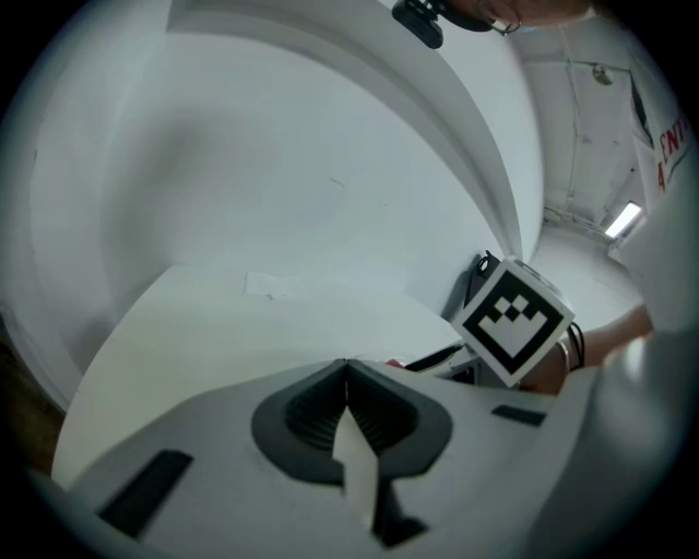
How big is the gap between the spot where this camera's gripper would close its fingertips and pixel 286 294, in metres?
0.280

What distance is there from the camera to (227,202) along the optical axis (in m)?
0.286

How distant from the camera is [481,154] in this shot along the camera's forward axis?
1.654ft

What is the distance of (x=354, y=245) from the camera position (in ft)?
1.592

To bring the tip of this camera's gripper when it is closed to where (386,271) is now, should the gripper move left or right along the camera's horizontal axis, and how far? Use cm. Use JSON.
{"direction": "right", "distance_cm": 12.6}

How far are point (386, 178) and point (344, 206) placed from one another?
0.531 ft

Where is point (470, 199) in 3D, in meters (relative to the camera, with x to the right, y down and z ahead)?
(0.619, -0.413, 0.687)

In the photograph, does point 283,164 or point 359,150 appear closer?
point 283,164

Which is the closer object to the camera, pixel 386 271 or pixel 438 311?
pixel 386 271

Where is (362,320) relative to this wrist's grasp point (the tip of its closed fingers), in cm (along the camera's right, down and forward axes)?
(2.0, 4.1, 26.1)

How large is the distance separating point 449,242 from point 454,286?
39.6cm

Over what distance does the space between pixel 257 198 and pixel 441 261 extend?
816mm

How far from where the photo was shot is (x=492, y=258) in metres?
0.921

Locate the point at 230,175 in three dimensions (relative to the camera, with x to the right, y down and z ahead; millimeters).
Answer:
(-247, -218, 266)

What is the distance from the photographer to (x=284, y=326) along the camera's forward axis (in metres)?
0.262

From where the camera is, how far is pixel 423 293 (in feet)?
2.642

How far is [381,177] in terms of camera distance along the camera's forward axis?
430 mm

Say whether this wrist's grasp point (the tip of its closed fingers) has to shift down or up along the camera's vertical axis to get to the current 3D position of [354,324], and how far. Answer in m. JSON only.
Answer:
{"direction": "down", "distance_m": 0.044}

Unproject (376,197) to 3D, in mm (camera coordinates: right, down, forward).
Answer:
(78, -242, 450)

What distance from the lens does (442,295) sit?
943 mm

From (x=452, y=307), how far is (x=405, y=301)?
2.631 feet

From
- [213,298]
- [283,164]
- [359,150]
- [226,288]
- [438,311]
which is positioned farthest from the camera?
[438,311]

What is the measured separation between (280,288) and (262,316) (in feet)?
0.343

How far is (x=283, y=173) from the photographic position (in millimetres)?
316

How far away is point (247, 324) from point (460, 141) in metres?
0.952

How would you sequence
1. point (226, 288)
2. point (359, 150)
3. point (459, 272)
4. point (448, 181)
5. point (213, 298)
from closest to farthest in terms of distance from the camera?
point (213, 298) < point (226, 288) < point (359, 150) < point (448, 181) < point (459, 272)

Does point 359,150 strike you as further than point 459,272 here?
No
